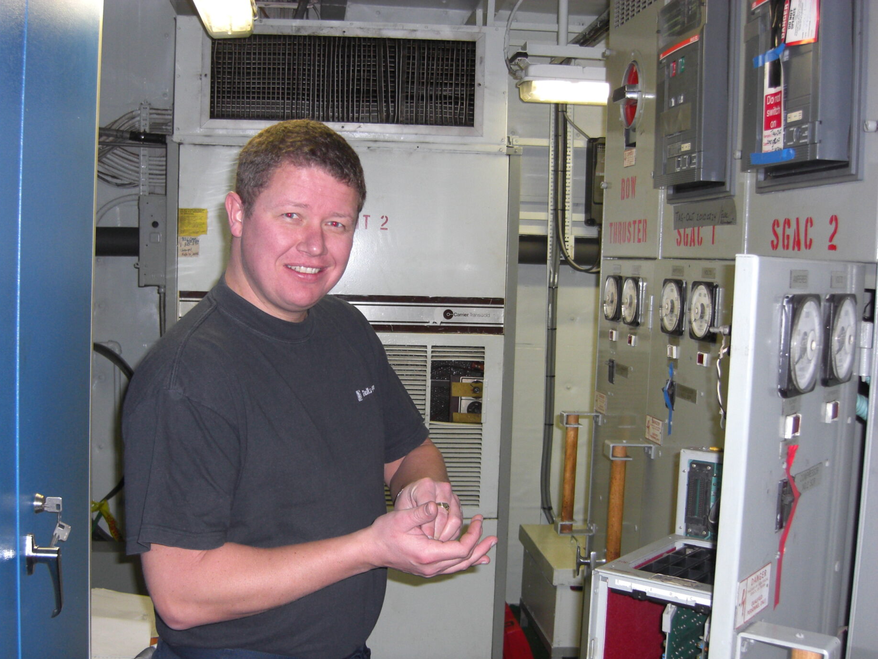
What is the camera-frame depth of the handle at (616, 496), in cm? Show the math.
Edge pixels: (620, 444), (612, 560)
Real size parallel to the image plane ≈ 26.8 cm
Apparent size = √((620 − 612)² + (560 − 444)²) = 116 px
Focal length ≈ 1070 px
Depth = focal length × real size ÷ apparent size = 1070 × 26.8 ÷ 116 = 247.2 cm
